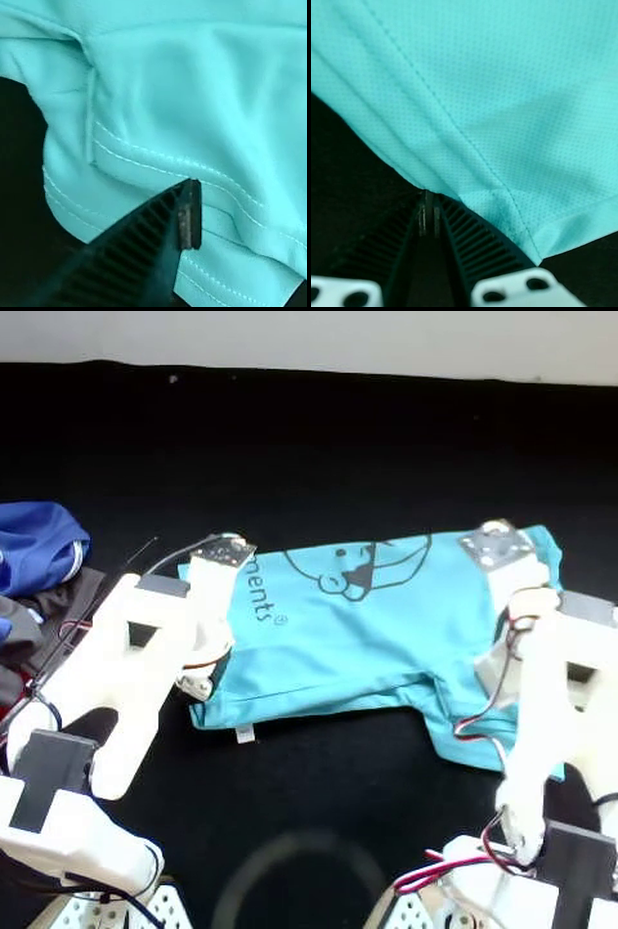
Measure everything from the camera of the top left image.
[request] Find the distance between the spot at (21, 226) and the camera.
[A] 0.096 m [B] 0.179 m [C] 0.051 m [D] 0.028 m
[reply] [B]
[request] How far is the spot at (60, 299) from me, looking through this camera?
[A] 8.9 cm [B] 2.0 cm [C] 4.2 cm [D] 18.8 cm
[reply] [A]
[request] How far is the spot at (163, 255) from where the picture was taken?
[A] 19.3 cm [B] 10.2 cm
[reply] [B]
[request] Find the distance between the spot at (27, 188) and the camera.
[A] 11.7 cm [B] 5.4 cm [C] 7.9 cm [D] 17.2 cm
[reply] [D]
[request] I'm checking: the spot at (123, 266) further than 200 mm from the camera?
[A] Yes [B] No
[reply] [B]
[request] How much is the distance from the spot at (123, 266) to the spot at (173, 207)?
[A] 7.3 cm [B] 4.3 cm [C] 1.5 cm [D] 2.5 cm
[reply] [D]
